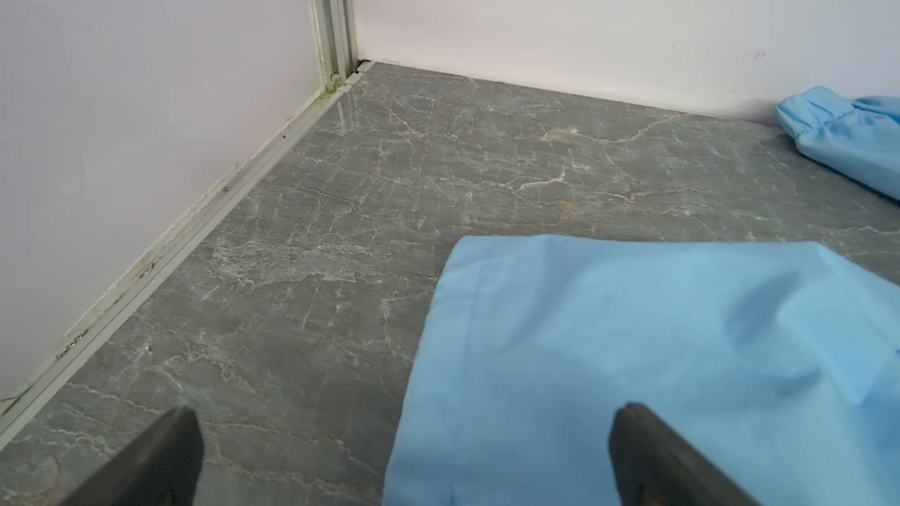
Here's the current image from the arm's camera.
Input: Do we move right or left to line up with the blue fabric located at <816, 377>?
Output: right
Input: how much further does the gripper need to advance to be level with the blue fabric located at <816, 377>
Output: 0.022 m
